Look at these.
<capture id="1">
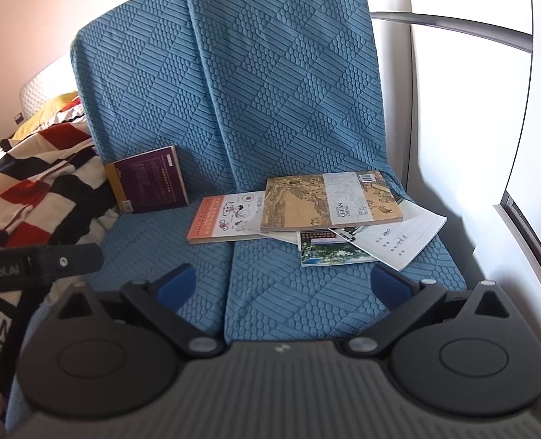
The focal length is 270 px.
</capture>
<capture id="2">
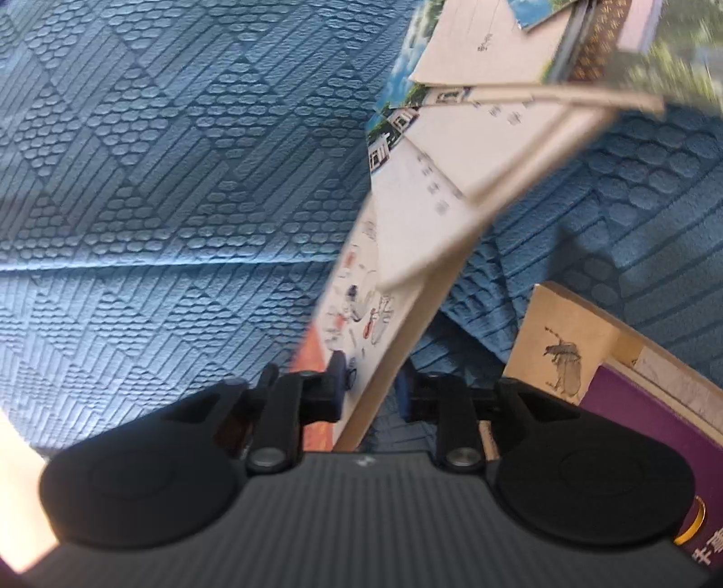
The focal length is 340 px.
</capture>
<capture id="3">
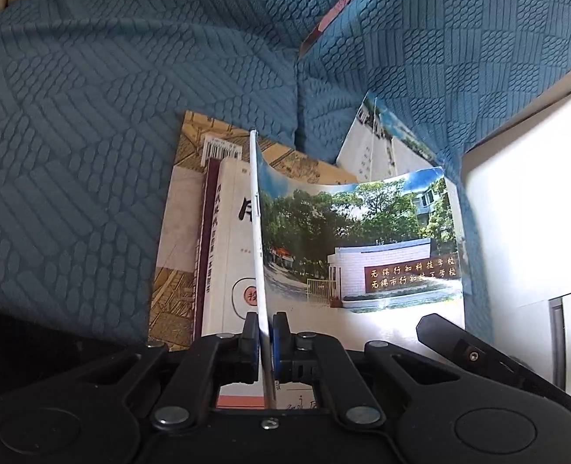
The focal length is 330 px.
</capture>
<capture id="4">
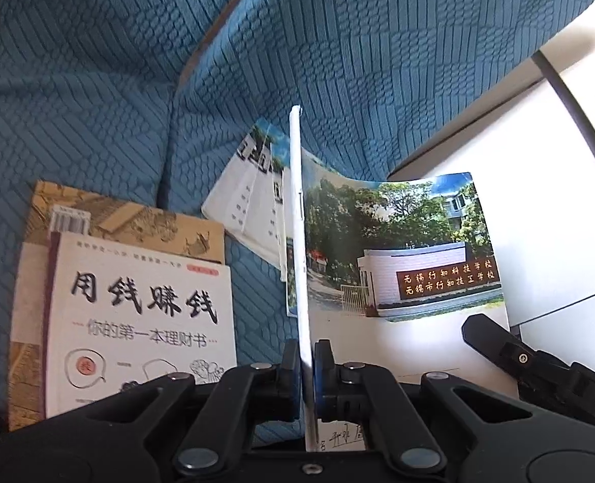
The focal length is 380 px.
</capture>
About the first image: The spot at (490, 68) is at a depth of 0.244 m.
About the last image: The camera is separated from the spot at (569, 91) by 0.466 m.
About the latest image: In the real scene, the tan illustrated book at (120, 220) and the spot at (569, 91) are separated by 0.655 m, point to point.
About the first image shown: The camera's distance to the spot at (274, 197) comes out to 0.549 m.
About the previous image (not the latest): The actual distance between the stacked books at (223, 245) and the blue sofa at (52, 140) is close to 0.150 m.
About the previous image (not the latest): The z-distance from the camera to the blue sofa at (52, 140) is 0.185 m.
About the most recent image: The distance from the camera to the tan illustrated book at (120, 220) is 0.306 m.
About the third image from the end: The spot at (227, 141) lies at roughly 0.216 m from the camera.
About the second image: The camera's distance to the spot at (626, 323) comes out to 0.109 m.
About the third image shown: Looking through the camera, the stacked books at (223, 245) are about 0.191 m away.
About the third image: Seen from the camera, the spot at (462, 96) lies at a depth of 0.436 m.
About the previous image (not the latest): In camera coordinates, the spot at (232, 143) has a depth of 0.266 m.
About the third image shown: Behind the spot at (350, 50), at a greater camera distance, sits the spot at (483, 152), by 0.239 m.
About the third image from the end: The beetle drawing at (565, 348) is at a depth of 0.133 m.
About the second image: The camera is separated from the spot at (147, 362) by 0.286 m.
